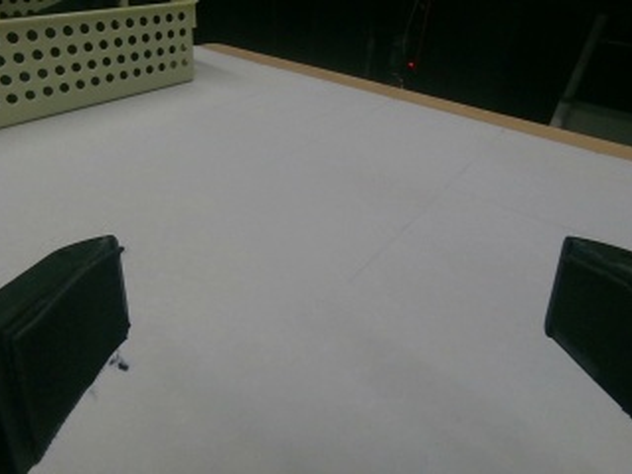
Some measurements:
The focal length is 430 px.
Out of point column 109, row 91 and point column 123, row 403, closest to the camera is point column 123, row 403.
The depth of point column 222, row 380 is 173 millimeters.
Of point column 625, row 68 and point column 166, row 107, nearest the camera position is point column 166, row 107.
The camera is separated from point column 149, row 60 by 428 millimeters.
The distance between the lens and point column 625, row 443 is 166 millimeters.
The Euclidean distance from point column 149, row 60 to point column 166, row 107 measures 61 millimeters.
